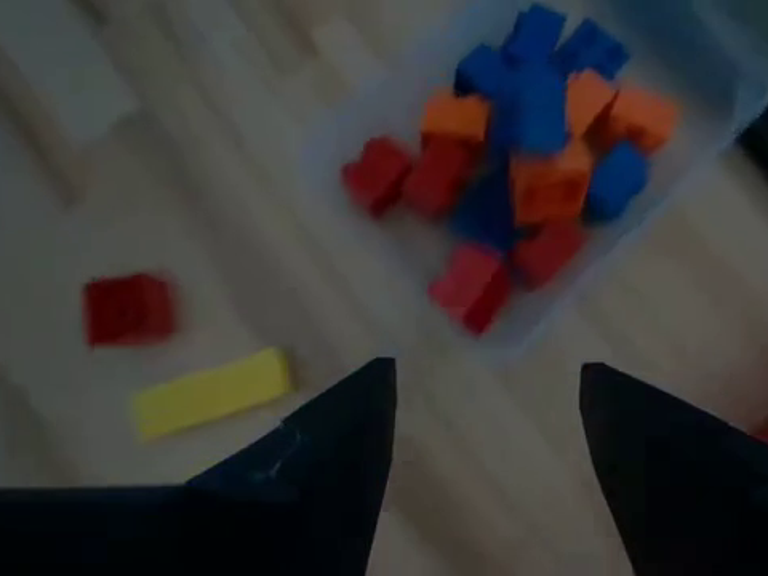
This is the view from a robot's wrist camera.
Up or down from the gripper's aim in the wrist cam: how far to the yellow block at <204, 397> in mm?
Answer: 80 mm down
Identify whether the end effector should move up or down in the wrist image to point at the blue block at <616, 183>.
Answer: Up
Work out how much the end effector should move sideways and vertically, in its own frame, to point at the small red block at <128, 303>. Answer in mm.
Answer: 161 mm left, 36 mm down
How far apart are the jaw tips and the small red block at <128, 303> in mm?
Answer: Approx. 211 mm
